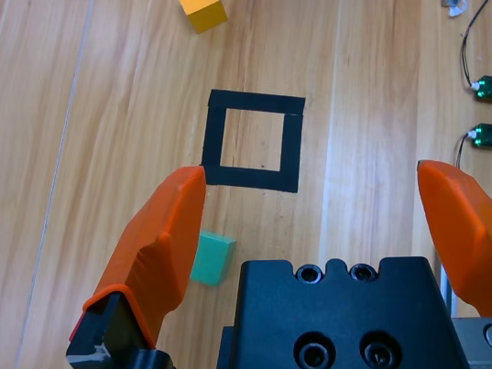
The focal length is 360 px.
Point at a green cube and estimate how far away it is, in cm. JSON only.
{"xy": [215, 249], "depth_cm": 32.2}
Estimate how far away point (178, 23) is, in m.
0.404
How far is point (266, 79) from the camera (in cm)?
39.0
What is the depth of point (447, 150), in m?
0.371
